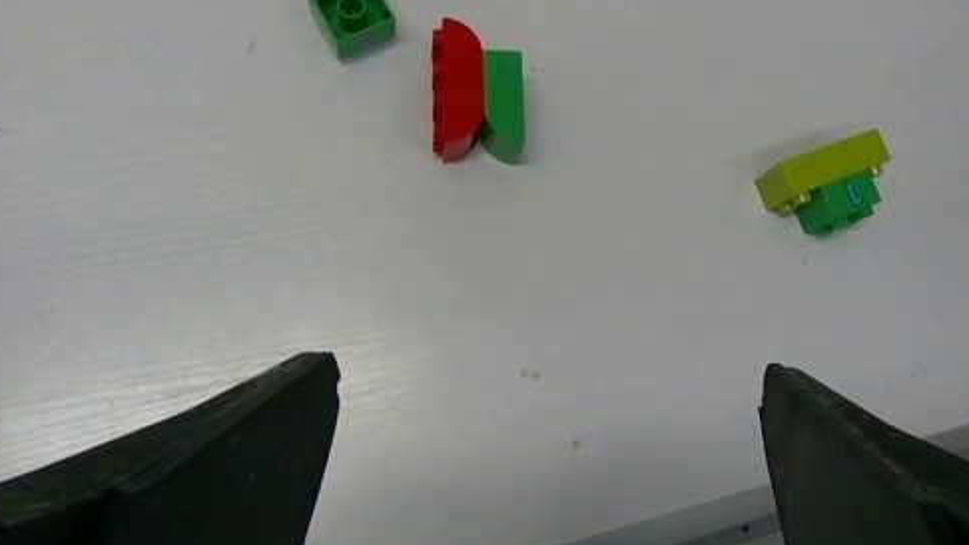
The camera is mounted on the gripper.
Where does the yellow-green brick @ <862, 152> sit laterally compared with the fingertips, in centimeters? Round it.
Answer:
16 cm to the right
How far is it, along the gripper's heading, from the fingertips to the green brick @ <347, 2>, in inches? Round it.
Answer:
10 in
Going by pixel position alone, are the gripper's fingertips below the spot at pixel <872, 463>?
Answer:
No
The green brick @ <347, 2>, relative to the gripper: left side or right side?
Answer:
Left
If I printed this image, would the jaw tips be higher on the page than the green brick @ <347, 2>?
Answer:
No
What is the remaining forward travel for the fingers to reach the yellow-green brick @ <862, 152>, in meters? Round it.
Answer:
0.24 m
